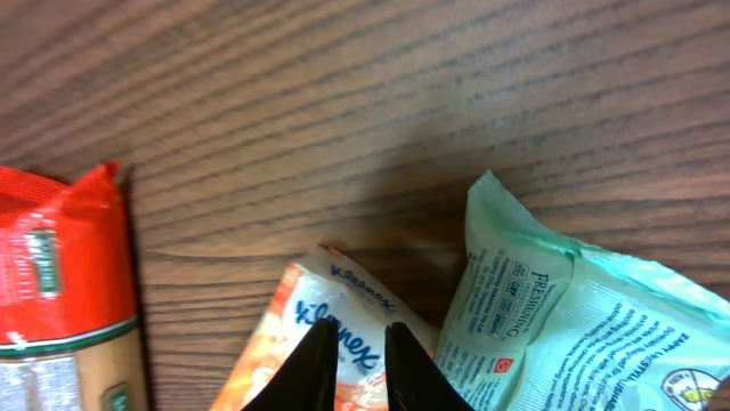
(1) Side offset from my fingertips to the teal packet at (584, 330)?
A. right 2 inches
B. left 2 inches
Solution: A
